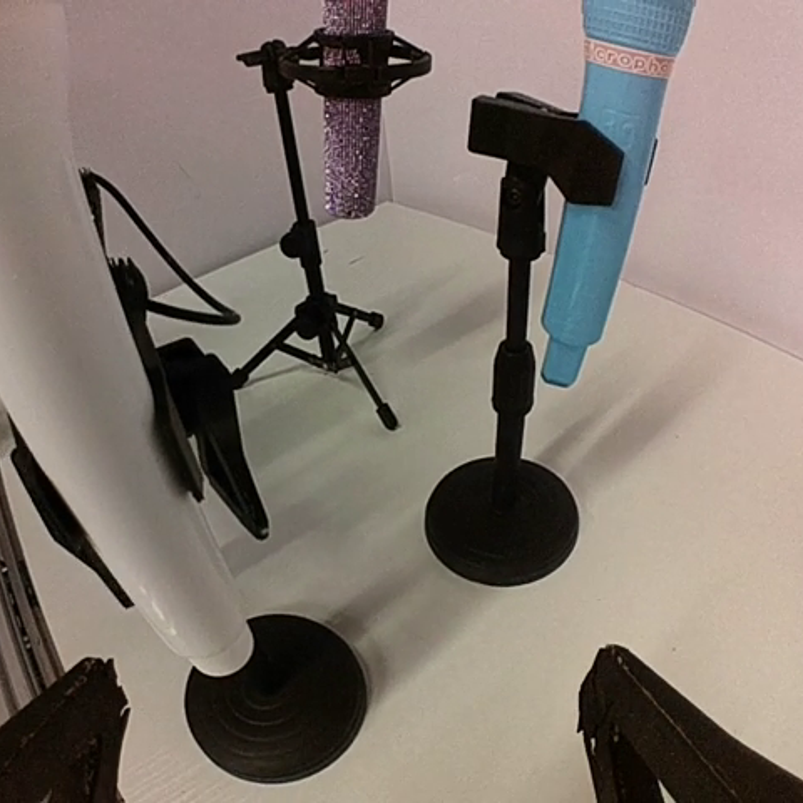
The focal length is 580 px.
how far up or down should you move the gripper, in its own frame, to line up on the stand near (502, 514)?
down by 0.152 m

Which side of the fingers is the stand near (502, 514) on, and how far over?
right by 0.106 m

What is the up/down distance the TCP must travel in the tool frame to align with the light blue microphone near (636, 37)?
up by 0.134 m

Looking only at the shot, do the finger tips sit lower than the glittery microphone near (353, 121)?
yes

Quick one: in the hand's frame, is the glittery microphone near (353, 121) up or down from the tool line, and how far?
up by 0.099 m

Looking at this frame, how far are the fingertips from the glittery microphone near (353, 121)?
0.349 m

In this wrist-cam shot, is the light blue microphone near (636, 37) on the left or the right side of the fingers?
right

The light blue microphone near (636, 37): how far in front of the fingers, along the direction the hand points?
0.140 m

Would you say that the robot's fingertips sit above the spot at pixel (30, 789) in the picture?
yes

